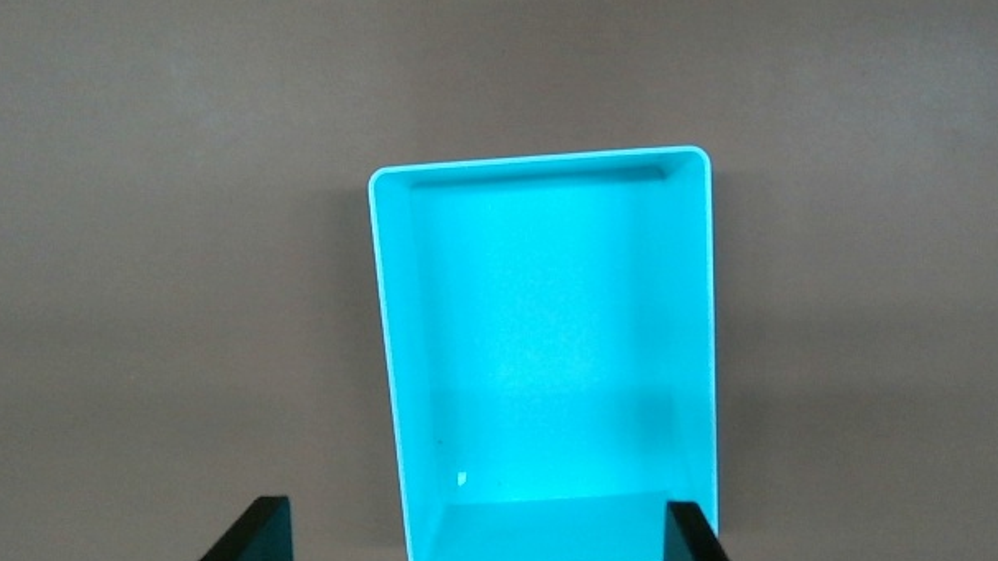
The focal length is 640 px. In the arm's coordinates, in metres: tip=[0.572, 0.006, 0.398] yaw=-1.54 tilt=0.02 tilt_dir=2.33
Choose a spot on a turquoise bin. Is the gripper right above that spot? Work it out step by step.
Turquoise bin: at (545, 280)
Spot straight below the gripper: (514, 292)
Error right in the image ≈ 0.027 m
Error up in the image ≈ 0.010 m
Image right, in the arm's axes = (cos(yaw), sin(yaw)) = (cos(-1.54), sin(-1.54)) = (0.031, -1.000)
Image up, in the arm's axes = (-sin(yaw), cos(yaw)) = (1.000, 0.031)
Move = error right * image right + error up * image up = 0.027 * (0.031, -1.000) + 0.010 * (1.000, 0.031) = (0.011, -0.027) m
Target = tip + move = (0.572, 0.006) + (0.011, -0.027) = (0.583, -0.021) m
Length of the move = sqrt(0.011^2 + (-0.027)^2) = 0.029 m
Lined up (within 0.02 m)? 0.029 >= 0.02, so no
